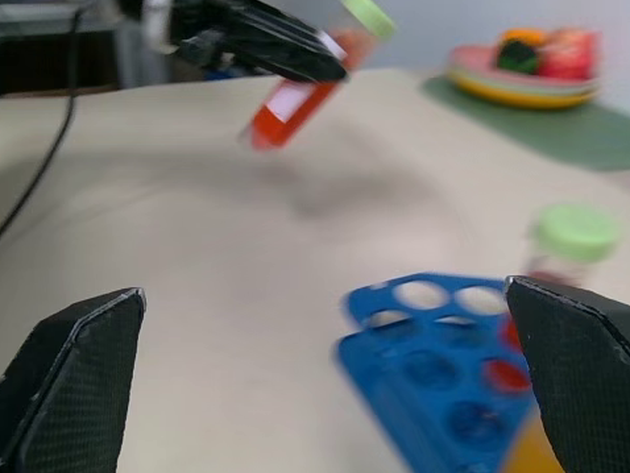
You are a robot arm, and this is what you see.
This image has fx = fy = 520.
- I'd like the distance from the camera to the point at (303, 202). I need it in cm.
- Estimated at 46.4 centimetres.
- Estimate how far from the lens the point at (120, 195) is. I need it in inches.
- 17.4 inches or so.
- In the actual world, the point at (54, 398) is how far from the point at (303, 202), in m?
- Somewhere around 0.407 metres.
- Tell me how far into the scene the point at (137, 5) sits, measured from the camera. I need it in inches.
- The depth is 12.7 inches.
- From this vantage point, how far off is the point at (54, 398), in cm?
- Its depth is about 6.1 centimetres.
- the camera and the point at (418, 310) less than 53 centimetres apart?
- yes
